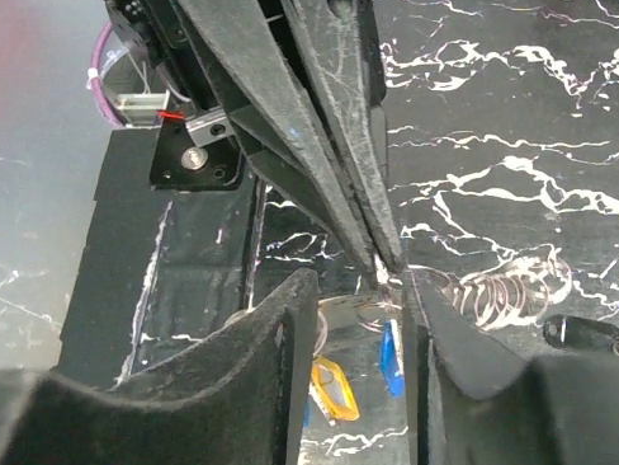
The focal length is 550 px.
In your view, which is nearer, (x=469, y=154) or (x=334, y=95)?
(x=334, y=95)

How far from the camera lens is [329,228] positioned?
0.177 m

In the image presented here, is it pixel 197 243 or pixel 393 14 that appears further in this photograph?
pixel 393 14

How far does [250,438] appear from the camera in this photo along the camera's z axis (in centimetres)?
8.0

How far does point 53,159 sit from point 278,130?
0.366 meters

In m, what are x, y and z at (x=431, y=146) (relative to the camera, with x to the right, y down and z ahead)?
(0.092, -0.064, 0.403)

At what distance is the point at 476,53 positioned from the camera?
0.431 m

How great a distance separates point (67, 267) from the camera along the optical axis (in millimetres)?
420

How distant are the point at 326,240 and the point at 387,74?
0.500ft

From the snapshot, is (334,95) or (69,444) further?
(334,95)

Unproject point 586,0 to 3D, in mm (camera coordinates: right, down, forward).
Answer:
(235, -197, 432)

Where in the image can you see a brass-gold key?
(335, 390)

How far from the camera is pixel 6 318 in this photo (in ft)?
1.352

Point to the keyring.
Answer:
[499,287]

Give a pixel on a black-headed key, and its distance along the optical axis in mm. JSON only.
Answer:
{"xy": [582, 336], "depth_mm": 324}

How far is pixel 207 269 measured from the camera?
398mm

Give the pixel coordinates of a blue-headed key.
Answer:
[390,355]

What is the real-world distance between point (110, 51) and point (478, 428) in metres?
0.529

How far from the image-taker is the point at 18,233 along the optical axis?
44.2cm

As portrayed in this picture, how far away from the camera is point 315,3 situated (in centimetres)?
15.1

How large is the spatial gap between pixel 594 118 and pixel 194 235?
30.8 cm
